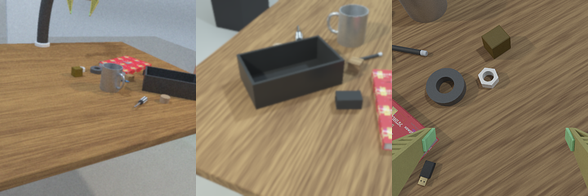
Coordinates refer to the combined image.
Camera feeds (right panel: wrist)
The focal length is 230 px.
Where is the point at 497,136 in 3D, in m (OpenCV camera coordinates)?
(0.013, 0.066, 0.392)

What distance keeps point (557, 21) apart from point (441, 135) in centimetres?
31.7

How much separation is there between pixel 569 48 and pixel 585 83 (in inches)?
3.04

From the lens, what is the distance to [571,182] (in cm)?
35.3

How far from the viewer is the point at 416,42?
471 mm

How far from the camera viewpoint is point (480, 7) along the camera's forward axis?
0.484 metres

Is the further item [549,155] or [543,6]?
[543,6]

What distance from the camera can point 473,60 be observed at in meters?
0.444

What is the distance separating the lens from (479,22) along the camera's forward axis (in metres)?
0.471

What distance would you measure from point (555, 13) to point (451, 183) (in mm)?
382

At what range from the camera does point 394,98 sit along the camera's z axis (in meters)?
0.436

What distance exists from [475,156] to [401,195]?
128mm

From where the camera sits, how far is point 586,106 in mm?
390

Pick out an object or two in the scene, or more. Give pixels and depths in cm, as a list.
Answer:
- block (496, 41): 40.6 cm
- plug (426, 172): 37.6 cm
- pen (401, 49): 45.7 cm
- nut (488, 72): 42.2 cm

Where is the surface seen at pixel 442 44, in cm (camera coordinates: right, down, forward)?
(-9.2, -10.5, 46.3)

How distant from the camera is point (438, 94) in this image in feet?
1.340
